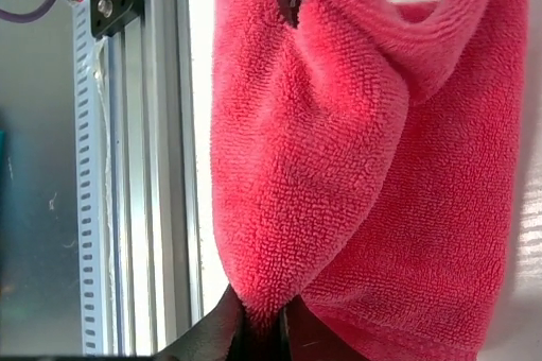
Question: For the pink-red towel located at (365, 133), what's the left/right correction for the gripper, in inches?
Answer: right 1.1 in

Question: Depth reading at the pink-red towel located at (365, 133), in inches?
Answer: 4.5 in

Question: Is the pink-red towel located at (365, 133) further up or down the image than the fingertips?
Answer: up

